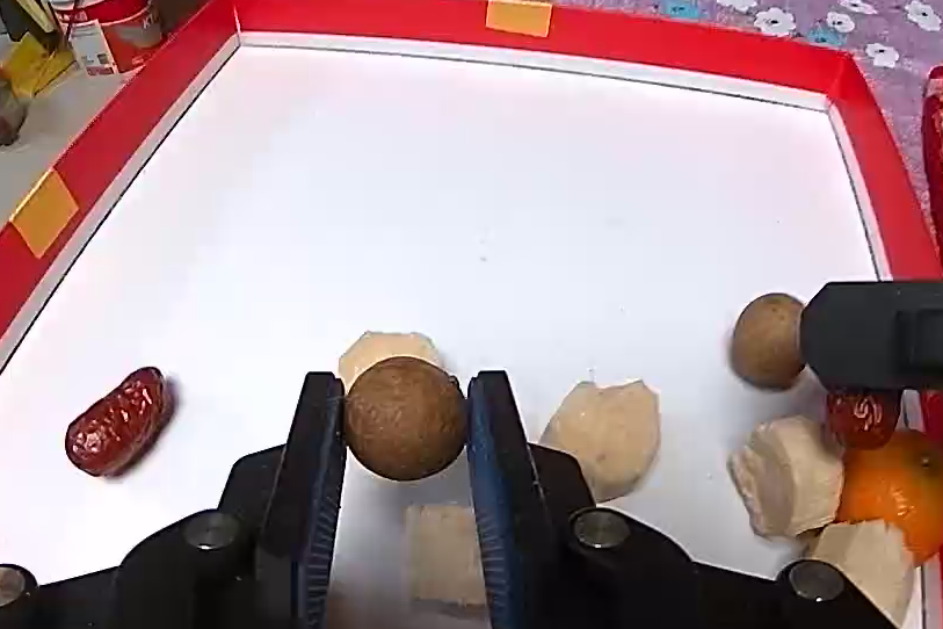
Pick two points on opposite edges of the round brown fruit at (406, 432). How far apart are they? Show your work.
Physical span ≈ 2.1 cm
Edges: (406, 356), (406, 482)
Span in the image = 482 - 356 = 126 px
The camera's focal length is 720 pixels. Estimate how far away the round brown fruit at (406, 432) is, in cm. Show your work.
Distance from the camera = focal length × physical span / span in the image = 720 × 2.1 / 126 = 12.0 cm
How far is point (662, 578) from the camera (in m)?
0.066
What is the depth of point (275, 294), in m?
0.201
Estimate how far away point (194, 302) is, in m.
0.201
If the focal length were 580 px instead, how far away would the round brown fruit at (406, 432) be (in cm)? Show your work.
Distance from the camera = focal length × physical span / span in the image = 580 × 2.1 / 126 = 9.7 cm
